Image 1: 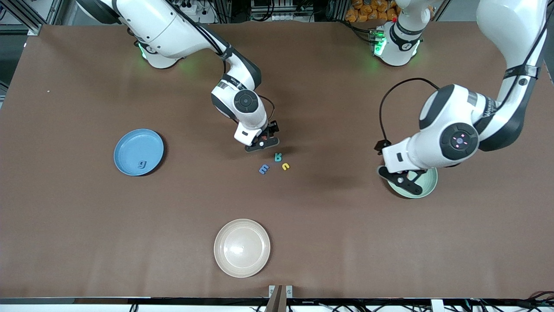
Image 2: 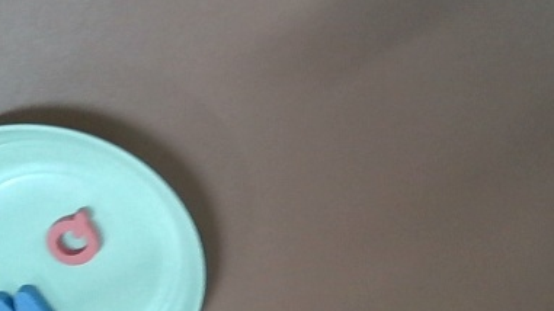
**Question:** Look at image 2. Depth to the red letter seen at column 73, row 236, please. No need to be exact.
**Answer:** 14 inches

